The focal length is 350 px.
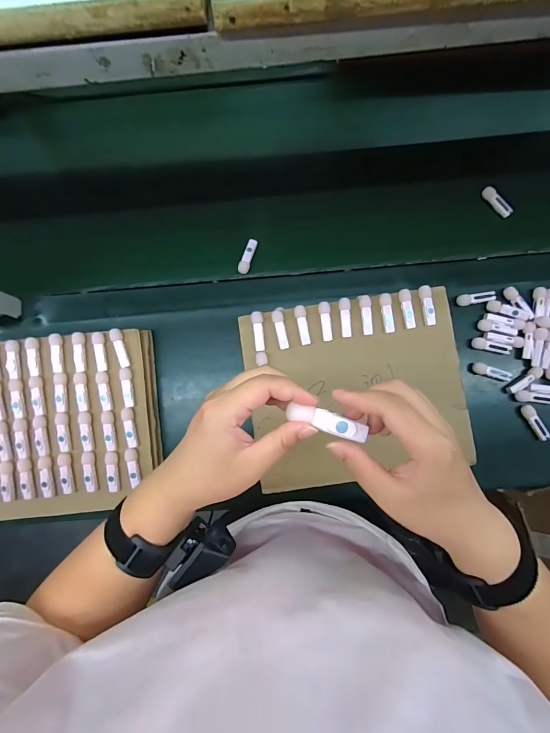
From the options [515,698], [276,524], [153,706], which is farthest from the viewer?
[276,524]

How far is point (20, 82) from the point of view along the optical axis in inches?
9.50

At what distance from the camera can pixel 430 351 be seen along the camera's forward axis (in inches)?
22.92

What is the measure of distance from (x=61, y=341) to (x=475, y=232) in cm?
76.7

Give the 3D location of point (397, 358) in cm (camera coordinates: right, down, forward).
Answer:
(20.3, -1.3, 58.8)

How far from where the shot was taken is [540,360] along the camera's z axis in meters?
0.611

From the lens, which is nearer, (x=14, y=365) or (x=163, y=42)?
(x=163, y=42)

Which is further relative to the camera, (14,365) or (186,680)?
(14,365)

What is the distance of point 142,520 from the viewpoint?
273 millimetres

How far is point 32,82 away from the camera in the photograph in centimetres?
24.1

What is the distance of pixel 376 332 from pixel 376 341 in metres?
0.015

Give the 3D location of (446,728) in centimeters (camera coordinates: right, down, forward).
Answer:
(9.1, 19.2, 18.8)

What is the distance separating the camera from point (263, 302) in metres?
0.653

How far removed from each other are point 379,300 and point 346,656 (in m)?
0.483

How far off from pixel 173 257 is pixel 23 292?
321mm

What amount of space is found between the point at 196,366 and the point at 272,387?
41.4 centimetres

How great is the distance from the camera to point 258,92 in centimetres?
68.0

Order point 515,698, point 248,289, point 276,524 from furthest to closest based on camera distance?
point 248,289
point 276,524
point 515,698

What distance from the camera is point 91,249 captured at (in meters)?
0.807

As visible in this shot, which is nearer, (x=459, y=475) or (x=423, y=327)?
(x=459, y=475)

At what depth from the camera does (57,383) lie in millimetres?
590

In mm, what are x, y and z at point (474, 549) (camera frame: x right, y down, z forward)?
(145, 132, 256)

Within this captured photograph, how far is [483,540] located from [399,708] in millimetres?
120
